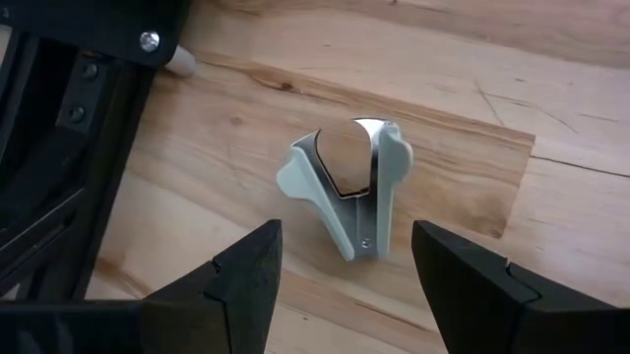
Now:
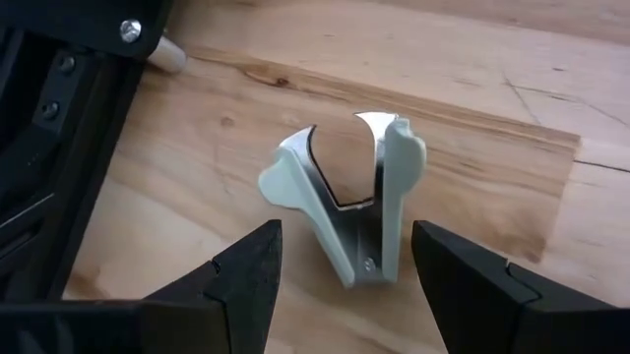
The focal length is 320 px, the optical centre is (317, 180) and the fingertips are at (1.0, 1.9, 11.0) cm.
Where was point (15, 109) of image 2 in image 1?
[39, 112]
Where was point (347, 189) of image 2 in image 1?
[345, 180]
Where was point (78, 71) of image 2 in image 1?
[100, 77]
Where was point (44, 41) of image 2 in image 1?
[62, 47]
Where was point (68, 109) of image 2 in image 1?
[93, 113]
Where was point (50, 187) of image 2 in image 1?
[80, 183]
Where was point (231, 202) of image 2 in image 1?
[245, 193]
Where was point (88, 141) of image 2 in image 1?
[110, 140]
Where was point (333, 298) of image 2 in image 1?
[334, 269]
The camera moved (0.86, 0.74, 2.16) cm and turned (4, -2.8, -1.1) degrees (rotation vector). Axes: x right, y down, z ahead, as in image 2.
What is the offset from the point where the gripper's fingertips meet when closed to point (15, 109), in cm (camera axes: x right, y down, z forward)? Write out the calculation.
In image 1: (39, 112)
Lens distortion: small
With the camera's turn undone = (39, 112) rotated by (-4, 2.8, 1.1) degrees = (70, 132)
Shift in x = 70 - 15 = 55 px
Pixels from centre = 70 - 317 = -247 px
Depth = (focal length × move right - pixels from centre × move ahead) / shift = (320 × 0.86 - (-247) × 2.16) / 55 = (275.2 - (-533.52)) / 55 = 808.72 / 55 = 14.7 cm
Right of the camera ≈ -14.1 cm
Down from the camera ≈ -3.3 cm
From the fingertips = (right, down, depth) - fingertips = (-14.1, -3.3, 14.7) - (1.0, 1.9, 11.0) = (-15.1, -5.2, 3.7) cm
Would the fingertips close on that exact spot? no
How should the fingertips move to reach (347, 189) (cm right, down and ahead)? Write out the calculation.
In image 1: (345, 180)
Lens distortion: small
With the camera's turn undone = (345, 180) rotated by (-4, 2.8, 1.1) degrees = (361, 203)
Shift in x = 361 - 347 = 14 px
Pixels from centre = 361 - 317 = 44 px
Depth = (focal length × move right - pixels from centre × move ahead) / shift = (320 × 0.86 - 44 × 2.16) / 14 = (275.2 - 95.04) / 14 = 180.16 / 14 = 12.9 cm
Right of the camera = (x - centre x) × depth / focal length = (347 - 317) × 12.9 / 320 = 1.2 cm
Down from the camera = (y - centre y) × depth / focal length = (189 - 180) × 12.9 / 320 = 0.4 cm
From the fingertips = (right, down, depth) - fingertips = (1.2, 0.4, 12.9) - (1.0, 1.9, 11.0) = (0.2, -1.5, 1.9) cm
Would the fingertips close on that exact spot? no
